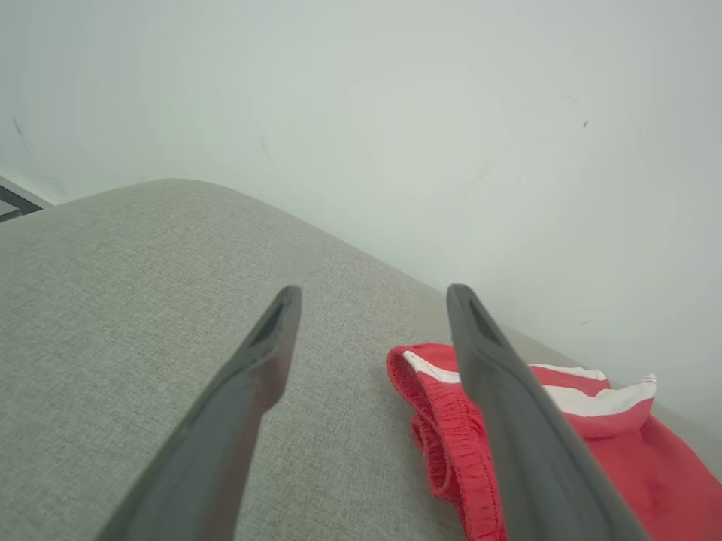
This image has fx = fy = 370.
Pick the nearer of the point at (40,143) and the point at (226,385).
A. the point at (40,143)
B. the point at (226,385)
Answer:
B
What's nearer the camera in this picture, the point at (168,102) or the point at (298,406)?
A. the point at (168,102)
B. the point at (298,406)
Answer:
B
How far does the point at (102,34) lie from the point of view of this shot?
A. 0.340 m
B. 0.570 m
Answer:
B
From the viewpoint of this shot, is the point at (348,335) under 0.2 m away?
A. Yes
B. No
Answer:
B
